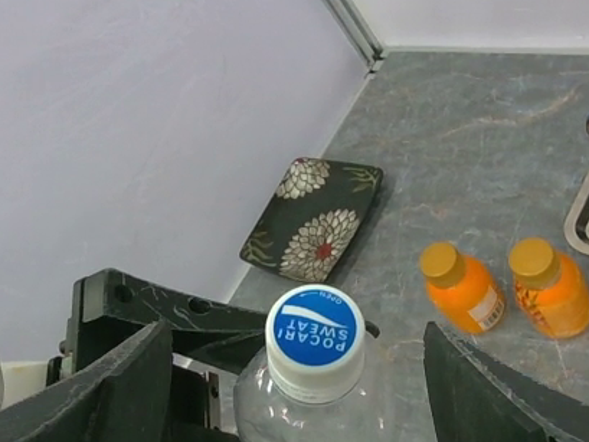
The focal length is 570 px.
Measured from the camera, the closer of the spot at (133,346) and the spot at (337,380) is the spot at (133,346).
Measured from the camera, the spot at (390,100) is 895 mm away.
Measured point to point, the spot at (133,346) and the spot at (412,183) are 684 mm apart.
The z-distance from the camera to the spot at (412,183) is 774 mm.
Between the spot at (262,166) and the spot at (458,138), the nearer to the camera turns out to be the spot at (458,138).
